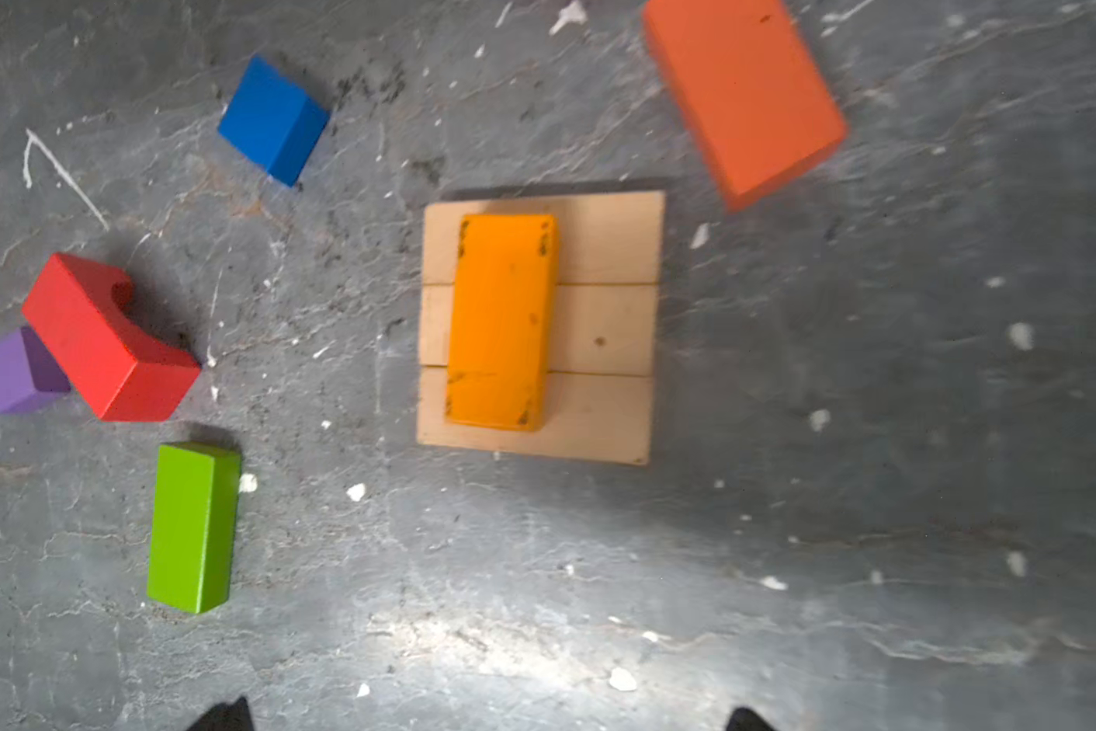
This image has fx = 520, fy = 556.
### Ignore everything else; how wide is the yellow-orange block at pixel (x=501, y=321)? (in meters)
0.03 meters.

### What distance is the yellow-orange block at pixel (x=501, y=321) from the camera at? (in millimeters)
152 millimeters.

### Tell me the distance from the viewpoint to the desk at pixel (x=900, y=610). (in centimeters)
15 centimeters.

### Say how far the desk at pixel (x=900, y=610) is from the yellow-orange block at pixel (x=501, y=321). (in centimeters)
14 centimeters.

